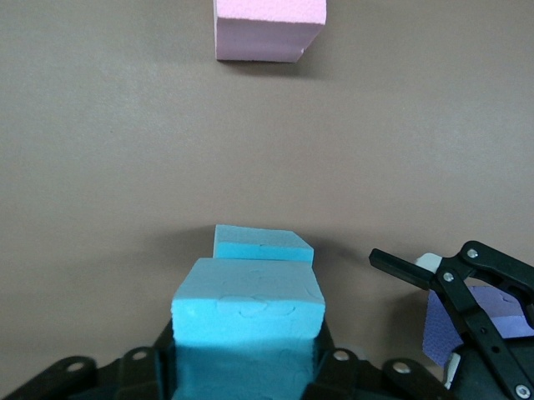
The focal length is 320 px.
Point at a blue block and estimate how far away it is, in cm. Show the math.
Pixel: (247, 316)
Edges: (173, 329), (319, 329)
Size in pixels = 319 - 173 = 146 px
True size ~ 5.6 cm
Distance from the camera = focal length * true size / size in pixels = 320 * 5.6 / 146 = 12.3 cm
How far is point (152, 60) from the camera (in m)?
0.22
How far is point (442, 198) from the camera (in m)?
0.28
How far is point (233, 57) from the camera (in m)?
0.23
